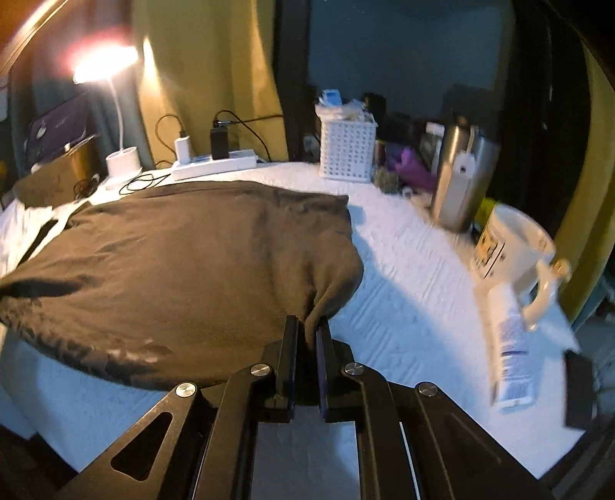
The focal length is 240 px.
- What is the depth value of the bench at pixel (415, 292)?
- Around 21.6 centimetres
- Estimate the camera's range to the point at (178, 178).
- Around 42.7 centimetres
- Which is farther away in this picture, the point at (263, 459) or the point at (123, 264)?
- The point at (123, 264)
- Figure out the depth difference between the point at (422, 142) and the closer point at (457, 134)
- Around 17.2 centimetres
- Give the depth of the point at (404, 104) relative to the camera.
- Around 43.1 centimetres
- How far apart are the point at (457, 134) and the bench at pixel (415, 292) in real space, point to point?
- Around 20.6 centimetres
